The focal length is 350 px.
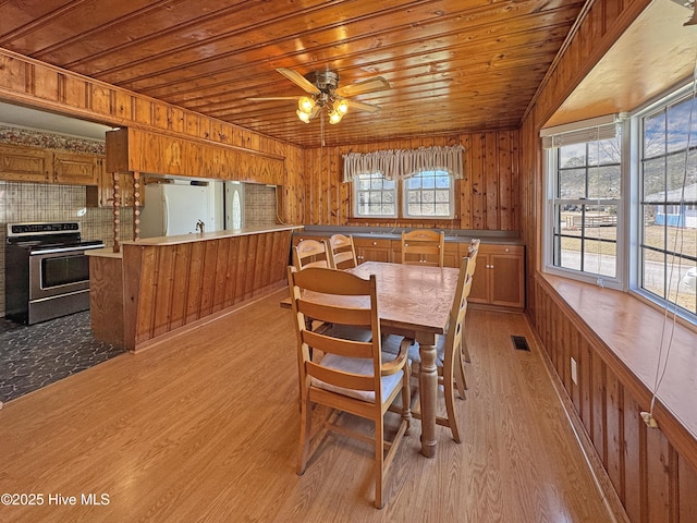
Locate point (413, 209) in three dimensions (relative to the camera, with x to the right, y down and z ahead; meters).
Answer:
(1.00, -0.80, 5.43)

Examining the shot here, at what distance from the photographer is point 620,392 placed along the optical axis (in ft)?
4.76

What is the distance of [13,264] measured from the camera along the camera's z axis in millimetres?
4137

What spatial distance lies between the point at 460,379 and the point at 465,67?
2320mm

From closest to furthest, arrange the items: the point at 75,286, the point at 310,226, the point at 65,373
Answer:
1. the point at 65,373
2. the point at 75,286
3. the point at 310,226

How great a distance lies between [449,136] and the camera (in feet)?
16.5

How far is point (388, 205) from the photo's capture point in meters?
5.60

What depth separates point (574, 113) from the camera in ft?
8.46

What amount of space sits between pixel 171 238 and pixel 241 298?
126cm

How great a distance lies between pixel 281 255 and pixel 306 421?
3767mm

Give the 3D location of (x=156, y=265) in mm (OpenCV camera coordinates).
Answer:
(-1784, 35, 3258)

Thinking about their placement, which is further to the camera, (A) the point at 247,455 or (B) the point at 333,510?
(A) the point at 247,455

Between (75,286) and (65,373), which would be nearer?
(65,373)

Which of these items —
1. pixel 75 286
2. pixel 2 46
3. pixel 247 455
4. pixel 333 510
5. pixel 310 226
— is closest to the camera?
pixel 333 510

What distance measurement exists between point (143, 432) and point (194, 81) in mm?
2700

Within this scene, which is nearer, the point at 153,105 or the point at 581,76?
the point at 581,76

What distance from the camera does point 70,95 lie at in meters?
2.73

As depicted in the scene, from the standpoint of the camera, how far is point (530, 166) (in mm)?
3596

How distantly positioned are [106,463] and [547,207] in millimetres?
3710

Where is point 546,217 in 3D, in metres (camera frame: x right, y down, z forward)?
(1.83, -0.41, 3.24)

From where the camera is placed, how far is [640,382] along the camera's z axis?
3.96 ft

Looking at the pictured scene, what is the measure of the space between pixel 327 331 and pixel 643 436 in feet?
5.44

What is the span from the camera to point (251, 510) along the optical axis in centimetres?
148
